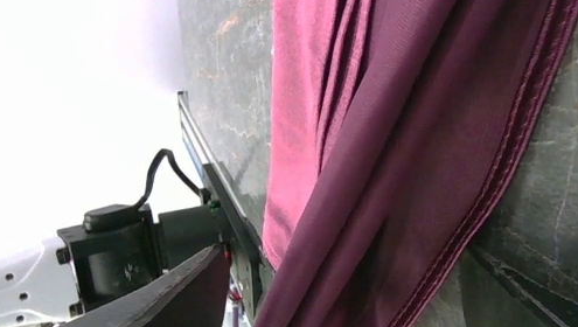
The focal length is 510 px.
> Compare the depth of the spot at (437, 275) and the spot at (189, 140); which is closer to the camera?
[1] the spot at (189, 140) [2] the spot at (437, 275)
2
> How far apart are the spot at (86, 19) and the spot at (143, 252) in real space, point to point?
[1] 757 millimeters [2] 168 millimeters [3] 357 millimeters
3
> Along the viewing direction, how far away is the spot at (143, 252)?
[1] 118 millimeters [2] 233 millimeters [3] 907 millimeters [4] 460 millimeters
4
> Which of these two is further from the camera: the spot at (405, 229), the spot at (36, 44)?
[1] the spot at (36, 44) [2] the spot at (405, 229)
1
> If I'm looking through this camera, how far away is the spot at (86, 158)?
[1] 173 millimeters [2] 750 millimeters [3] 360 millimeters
2
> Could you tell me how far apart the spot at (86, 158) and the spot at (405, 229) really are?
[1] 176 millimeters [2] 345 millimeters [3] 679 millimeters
3
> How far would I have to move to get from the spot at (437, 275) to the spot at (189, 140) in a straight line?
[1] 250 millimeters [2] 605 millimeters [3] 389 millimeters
2
